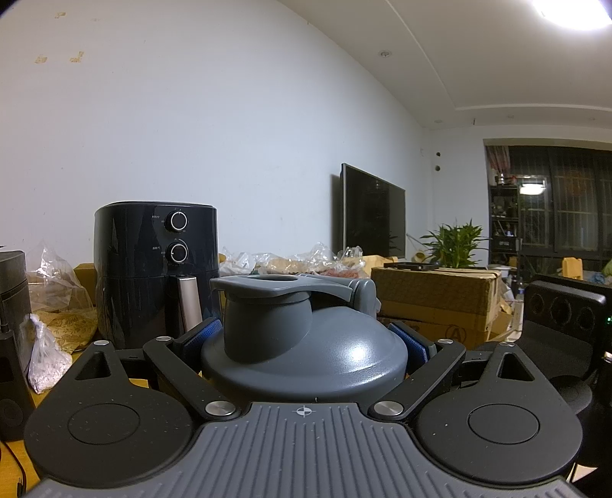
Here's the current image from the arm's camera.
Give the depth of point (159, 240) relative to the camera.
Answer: The estimated depth of point (159, 240) from the camera is 44 cm.
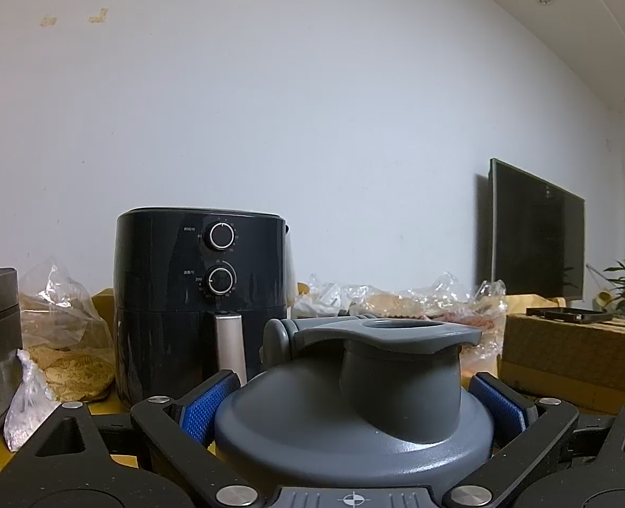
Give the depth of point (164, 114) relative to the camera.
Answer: The estimated depth of point (164, 114) from the camera is 88 cm.
